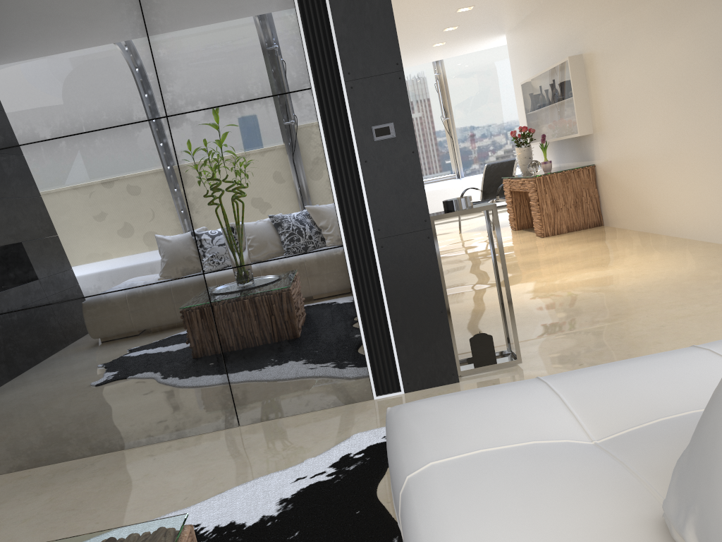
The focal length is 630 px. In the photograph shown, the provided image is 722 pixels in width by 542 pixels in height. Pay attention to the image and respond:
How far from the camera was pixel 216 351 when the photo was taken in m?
3.17

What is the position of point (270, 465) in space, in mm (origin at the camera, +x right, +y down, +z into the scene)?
(-390, 837, 2694)

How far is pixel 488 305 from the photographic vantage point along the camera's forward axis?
10.6 ft

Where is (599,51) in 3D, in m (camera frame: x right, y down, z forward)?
(2.60, -2.39, 6.82)

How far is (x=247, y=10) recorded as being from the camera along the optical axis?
2.95m

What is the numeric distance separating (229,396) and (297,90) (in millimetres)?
1565

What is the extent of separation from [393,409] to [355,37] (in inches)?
75.7

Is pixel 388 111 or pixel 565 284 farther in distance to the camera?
pixel 565 284

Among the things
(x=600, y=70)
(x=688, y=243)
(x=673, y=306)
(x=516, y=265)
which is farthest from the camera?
(x=600, y=70)

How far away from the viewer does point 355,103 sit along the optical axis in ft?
9.93

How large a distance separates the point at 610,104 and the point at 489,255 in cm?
449

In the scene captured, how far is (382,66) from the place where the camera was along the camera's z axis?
301cm

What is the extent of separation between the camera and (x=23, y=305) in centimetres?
310

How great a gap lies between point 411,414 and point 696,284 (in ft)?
10.9

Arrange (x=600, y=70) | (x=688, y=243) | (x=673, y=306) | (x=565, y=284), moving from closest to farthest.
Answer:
1. (x=673, y=306)
2. (x=565, y=284)
3. (x=688, y=243)
4. (x=600, y=70)

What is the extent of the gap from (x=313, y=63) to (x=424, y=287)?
1.22 m

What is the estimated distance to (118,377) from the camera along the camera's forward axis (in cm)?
317

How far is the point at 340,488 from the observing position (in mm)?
2345

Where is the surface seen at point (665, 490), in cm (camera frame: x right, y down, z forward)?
(55, 40, 113)

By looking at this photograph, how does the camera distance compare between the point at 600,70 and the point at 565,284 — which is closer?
the point at 565,284

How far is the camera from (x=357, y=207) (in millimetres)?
3109

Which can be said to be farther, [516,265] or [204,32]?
[516,265]

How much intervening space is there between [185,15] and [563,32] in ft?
19.8
